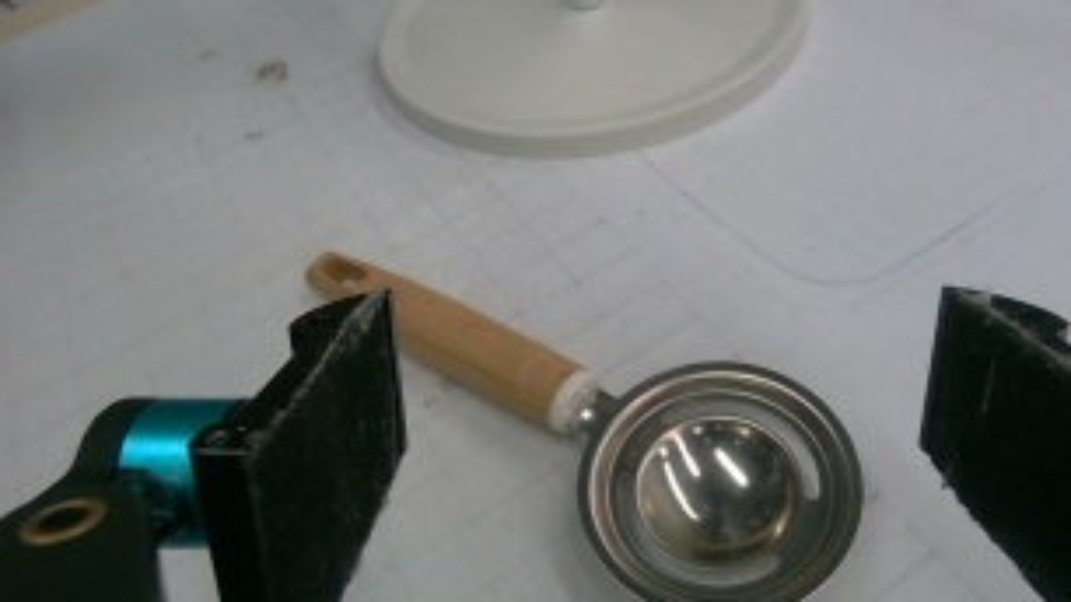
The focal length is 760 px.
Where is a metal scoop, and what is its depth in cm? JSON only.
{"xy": [722, 477], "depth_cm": 19.7}
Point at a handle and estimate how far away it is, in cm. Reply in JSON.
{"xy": [456, 341], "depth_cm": 23.1}
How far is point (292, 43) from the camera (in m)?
0.408
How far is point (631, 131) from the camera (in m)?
0.301
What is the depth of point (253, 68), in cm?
39.7
